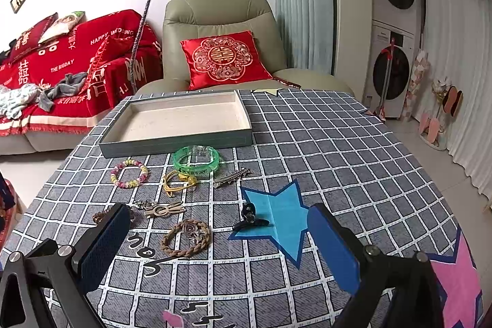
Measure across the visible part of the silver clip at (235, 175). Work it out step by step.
Actual size ≈ 6.2 cm
Opposite edges: (213, 186), (249, 169)
Size in pixels = √((249 − 213)² + (186 − 169)²) = 40 px
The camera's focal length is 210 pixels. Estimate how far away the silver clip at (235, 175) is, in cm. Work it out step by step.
Depth = focal length × actual size ÷ size in pixels = 210 × 6.2 ÷ 40 = 32.5 cm
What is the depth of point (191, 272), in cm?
19.3
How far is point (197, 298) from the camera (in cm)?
16.8
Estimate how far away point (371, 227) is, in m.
0.207
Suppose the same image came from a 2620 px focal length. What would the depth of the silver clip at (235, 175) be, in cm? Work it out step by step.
Depth = focal length × actual size ÷ size in pixels = 2620 × 6.2 ÷ 40 = 406.1 cm
